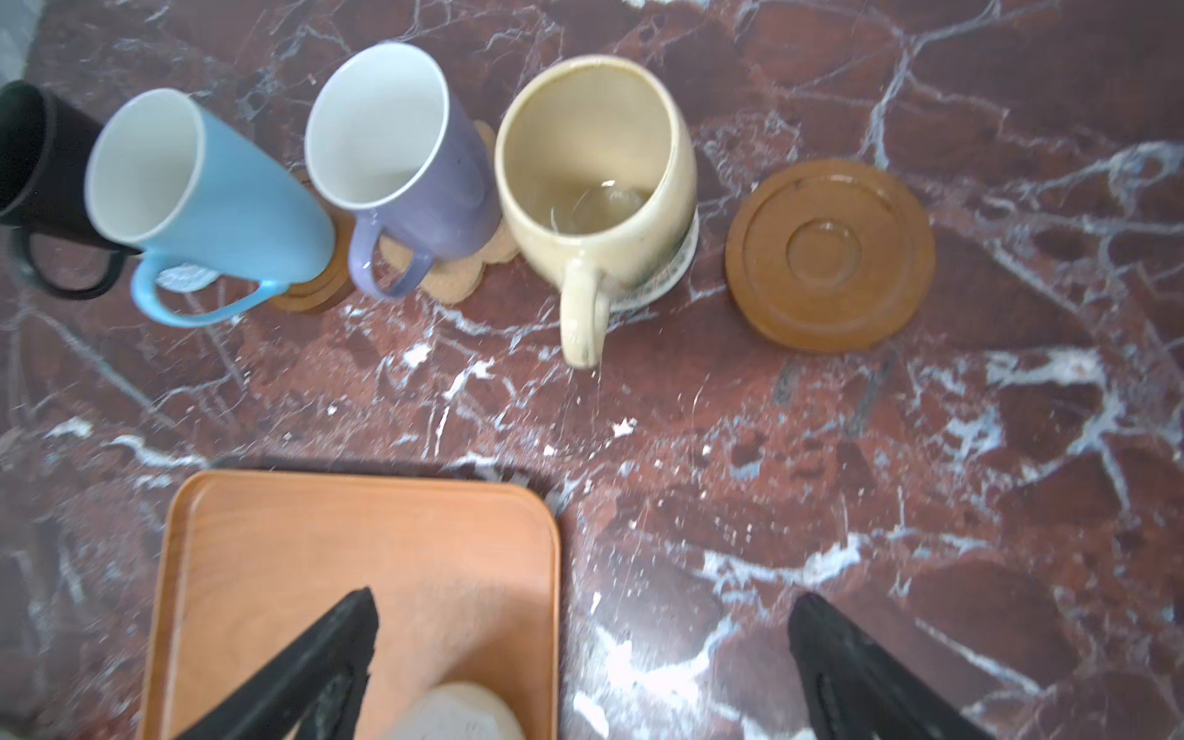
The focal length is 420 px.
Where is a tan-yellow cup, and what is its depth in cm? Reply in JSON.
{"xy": [594, 155], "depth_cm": 25.2}
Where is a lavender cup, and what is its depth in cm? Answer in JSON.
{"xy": [396, 155], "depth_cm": 28.3}
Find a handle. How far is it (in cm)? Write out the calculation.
Position in the image: (586, 301)
Edge pixels: (582, 368), (586, 264)
Size in the image = sqrt((586 - 582)^2 + (368 - 264)^2) = 104 px
Actual size: about 4.7 cm
Depth = focal length * actual size / size in the image = 420 * 4.7 / 104 = 19.0 cm
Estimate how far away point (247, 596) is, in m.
0.307
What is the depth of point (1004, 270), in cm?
23.1
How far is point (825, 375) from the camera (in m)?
0.244
